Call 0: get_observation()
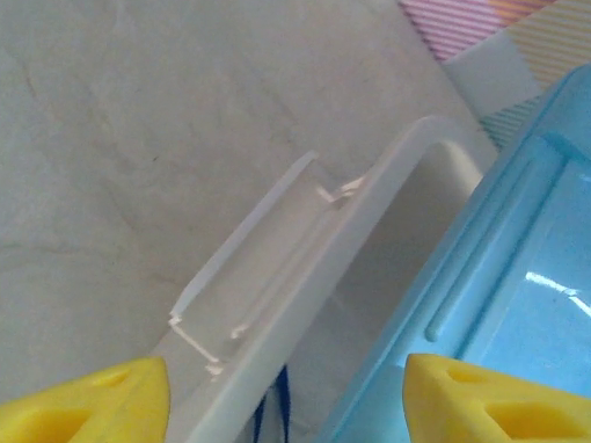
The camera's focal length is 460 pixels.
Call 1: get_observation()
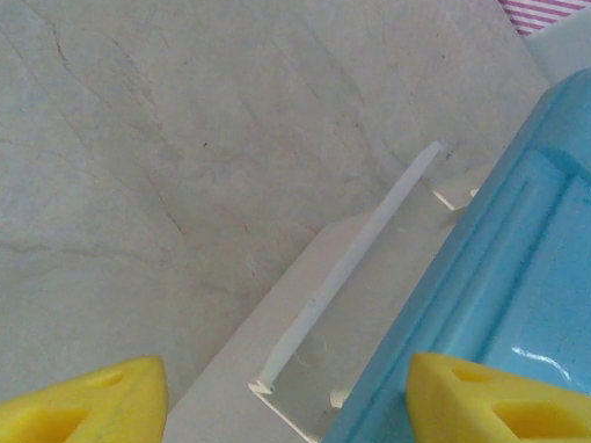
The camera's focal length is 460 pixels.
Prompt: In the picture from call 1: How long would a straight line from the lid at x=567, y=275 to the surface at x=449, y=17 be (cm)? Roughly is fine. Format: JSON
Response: {"answer_cm": 36}

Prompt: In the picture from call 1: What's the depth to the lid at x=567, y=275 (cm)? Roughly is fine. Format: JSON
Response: {"answer_cm": 12}

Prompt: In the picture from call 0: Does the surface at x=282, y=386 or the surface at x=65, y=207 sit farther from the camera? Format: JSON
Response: {"answer": "surface at x=282, y=386"}

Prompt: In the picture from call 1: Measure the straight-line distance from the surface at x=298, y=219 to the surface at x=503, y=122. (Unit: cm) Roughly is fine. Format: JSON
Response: {"answer_cm": 25}

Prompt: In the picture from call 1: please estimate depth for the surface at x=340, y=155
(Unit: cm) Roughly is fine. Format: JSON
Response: {"answer_cm": 32}

